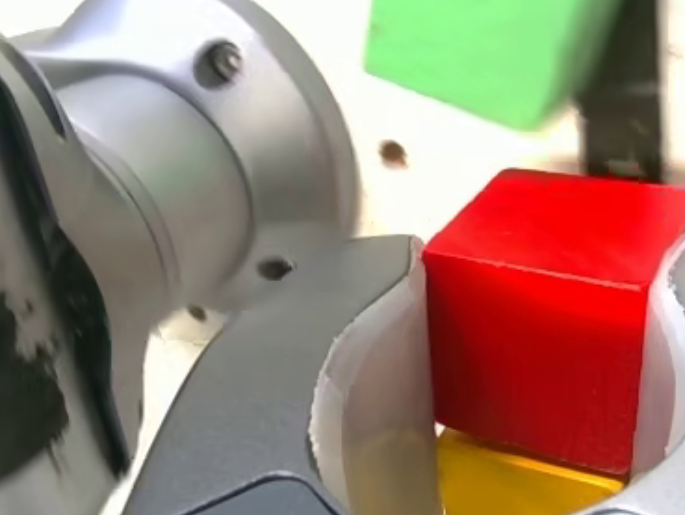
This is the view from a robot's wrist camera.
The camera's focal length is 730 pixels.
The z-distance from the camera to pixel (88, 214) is 16.3 cm.
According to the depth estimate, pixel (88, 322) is 16.6 cm from the camera.
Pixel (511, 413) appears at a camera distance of 12.0 cm.
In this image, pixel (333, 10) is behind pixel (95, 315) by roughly 2.7 cm.
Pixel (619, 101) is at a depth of 16.6 cm.
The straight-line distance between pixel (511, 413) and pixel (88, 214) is 10.0 cm.
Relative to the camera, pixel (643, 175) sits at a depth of 17.1 cm.
